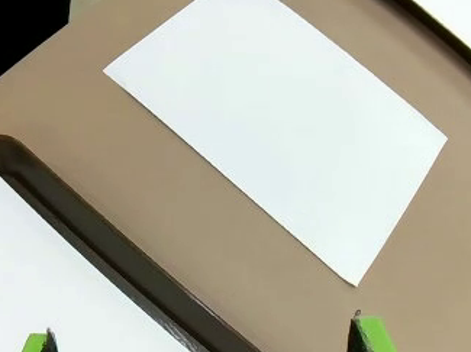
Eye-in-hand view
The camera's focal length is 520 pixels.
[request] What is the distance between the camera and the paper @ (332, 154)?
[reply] Close to 47.9 centimetres.
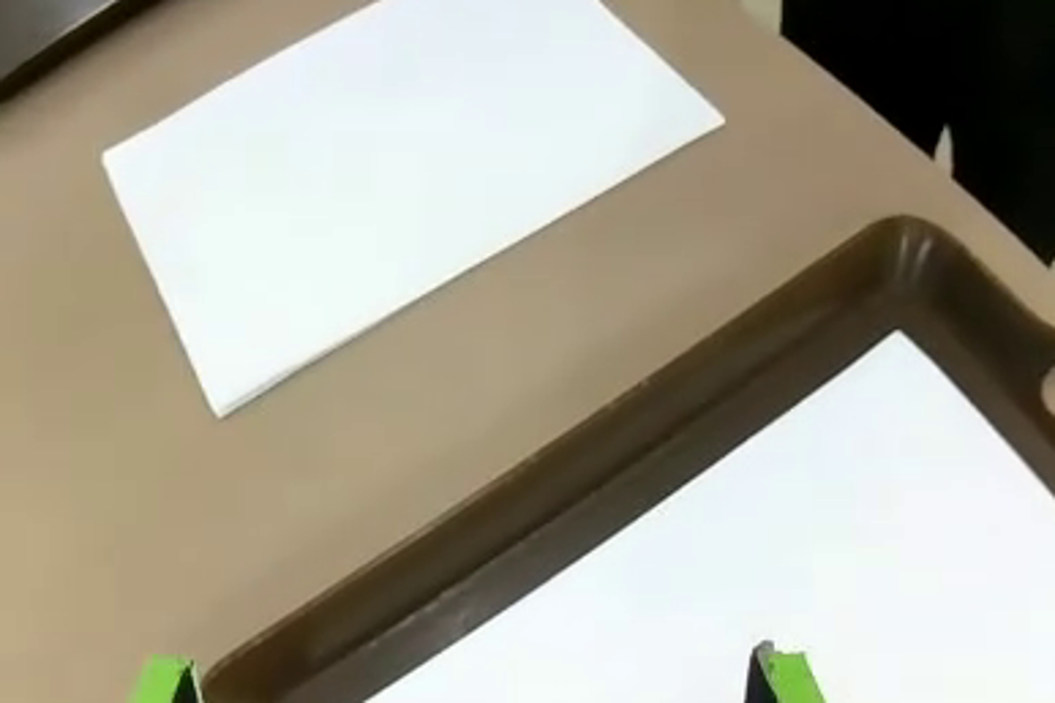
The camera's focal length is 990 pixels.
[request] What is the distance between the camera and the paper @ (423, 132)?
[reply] Close to 52.1 centimetres.
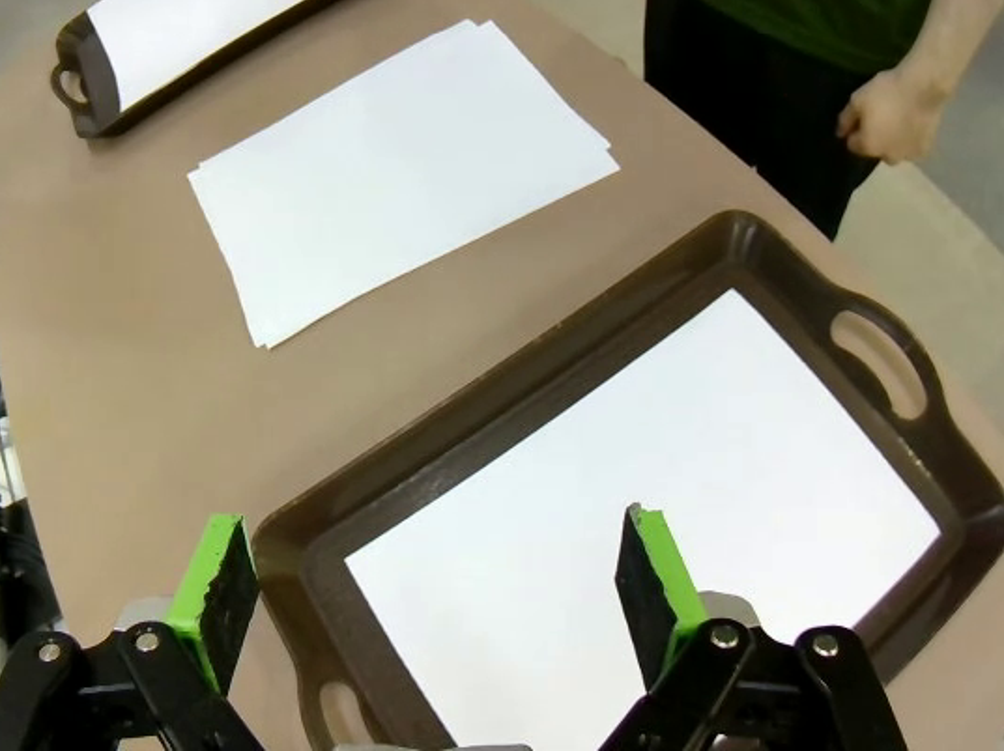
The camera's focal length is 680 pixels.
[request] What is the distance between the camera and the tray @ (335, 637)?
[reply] Close to 35.7 centimetres.
